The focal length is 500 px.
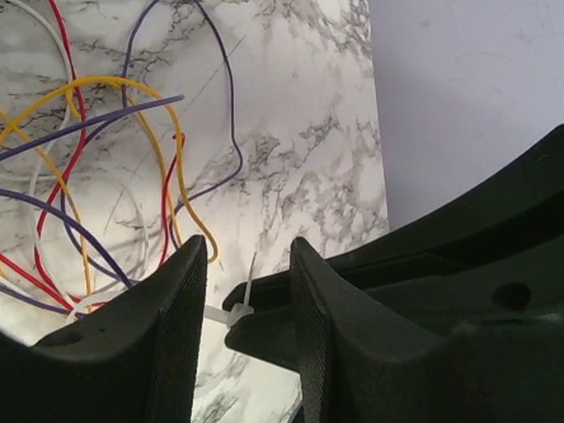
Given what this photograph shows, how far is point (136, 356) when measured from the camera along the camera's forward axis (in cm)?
6.5

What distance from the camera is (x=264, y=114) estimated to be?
0.369 metres

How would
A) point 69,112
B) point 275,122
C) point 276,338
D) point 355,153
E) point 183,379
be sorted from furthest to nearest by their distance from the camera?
1. point 355,153
2. point 275,122
3. point 69,112
4. point 276,338
5. point 183,379

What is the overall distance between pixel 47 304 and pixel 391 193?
2.040 feet

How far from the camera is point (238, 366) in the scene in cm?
33.3

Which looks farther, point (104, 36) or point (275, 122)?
point (275, 122)

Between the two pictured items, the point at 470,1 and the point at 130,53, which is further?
the point at 470,1

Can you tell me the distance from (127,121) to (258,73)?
0.147 metres

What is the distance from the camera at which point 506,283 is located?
13.9 cm

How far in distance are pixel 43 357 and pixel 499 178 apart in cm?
14.9

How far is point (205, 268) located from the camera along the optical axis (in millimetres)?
146

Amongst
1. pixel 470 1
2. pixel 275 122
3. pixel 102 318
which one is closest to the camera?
pixel 102 318

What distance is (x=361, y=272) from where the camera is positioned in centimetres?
15.5

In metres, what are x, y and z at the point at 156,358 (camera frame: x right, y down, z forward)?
(-0.019, 0.023, 0.077)

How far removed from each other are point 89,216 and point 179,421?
139 mm

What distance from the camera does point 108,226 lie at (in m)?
0.229

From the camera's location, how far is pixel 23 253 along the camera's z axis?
188 millimetres

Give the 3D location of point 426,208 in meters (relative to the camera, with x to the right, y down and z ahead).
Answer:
(0.211, -0.004, 0.744)

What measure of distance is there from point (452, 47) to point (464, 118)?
0.097 meters

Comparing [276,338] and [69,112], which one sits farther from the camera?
[69,112]

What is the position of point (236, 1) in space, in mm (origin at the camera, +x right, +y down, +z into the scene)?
(-31, -144, 334)

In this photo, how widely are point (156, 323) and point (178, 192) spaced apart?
0.198m

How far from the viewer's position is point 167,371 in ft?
0.283
